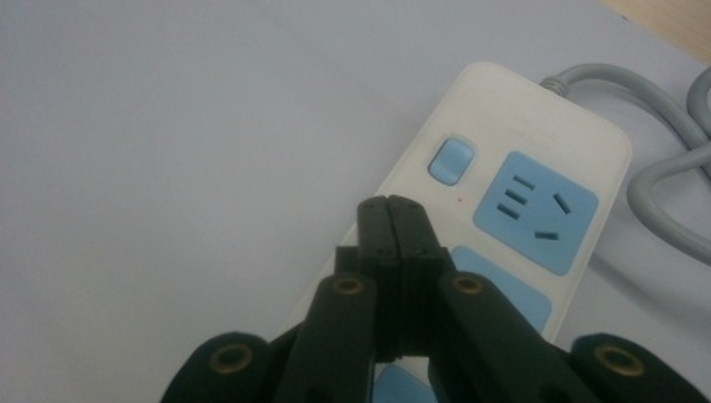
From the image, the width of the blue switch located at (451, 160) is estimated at 1.1 centimetres.
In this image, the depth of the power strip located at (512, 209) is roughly 12.3 centimetres.
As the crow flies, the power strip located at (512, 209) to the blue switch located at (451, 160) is 2.6 centimetres.
